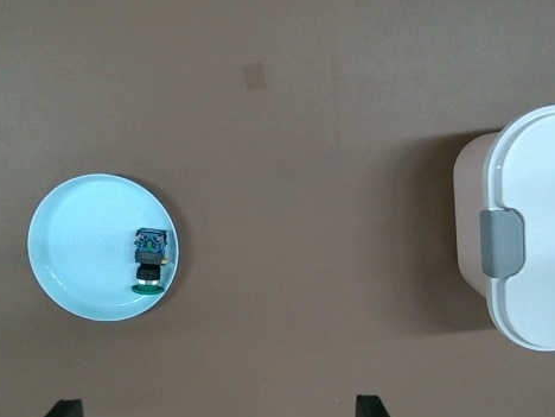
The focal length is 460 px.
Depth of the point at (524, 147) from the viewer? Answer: 43 centimetres or so.
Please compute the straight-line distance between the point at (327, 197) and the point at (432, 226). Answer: roughly 14 centimetres
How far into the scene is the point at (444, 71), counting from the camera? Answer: Looks like 57 centimetres.
